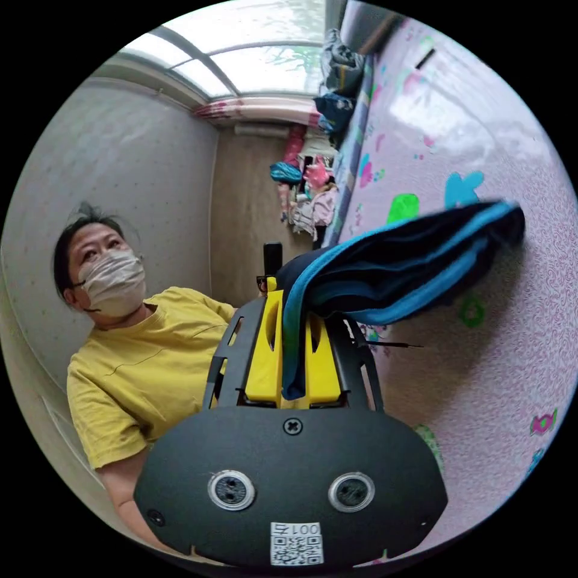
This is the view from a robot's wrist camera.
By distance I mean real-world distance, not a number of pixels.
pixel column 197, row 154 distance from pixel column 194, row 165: 0.9 ft
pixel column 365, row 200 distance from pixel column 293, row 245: 11.7 ft
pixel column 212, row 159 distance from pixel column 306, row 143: 7.2 ft
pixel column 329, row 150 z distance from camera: 8.1 ft
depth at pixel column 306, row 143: 8.8 ft
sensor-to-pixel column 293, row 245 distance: 14.3 ft
